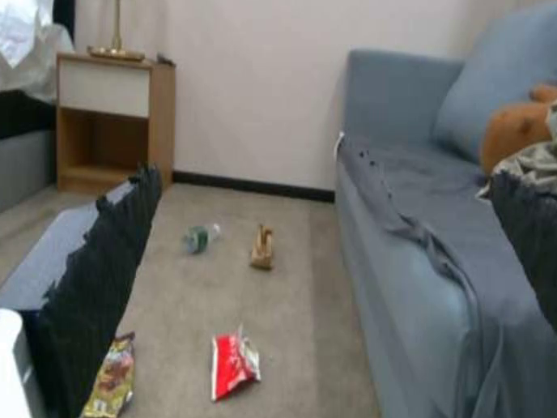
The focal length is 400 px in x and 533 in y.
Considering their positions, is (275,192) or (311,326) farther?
(275,192)

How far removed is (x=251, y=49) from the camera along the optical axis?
1900 millimetres

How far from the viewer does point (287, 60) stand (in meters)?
1.90

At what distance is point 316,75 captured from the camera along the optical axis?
190.3 cm

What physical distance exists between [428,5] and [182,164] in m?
1.33

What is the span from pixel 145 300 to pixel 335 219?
96.3 centimetres

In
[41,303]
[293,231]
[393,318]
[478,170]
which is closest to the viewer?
[41,303]

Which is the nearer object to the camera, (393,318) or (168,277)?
(393,318)

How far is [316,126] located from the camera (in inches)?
76.59

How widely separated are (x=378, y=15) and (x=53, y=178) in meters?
1.57

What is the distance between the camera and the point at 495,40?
1.41 meters

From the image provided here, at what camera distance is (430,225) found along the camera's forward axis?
2.125 feet

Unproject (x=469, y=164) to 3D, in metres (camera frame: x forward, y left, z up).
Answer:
(1.253, -0.621, 0.109)

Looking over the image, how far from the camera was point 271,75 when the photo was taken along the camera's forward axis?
1.92m

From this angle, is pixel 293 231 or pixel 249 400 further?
pixel 293 231

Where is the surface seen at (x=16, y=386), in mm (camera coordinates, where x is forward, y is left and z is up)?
(59, 38, -19)

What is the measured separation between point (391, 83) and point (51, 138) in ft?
4.90

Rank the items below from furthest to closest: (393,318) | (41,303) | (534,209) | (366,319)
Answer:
(366,319) > (393,318) > (534,209) > (41,303)

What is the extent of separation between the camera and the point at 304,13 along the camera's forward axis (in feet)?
6.08

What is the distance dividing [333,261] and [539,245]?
133.1 cm

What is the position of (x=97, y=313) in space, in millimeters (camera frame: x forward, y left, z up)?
(84, 37, -16)

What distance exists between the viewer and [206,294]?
3.683ft

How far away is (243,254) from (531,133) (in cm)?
88.8
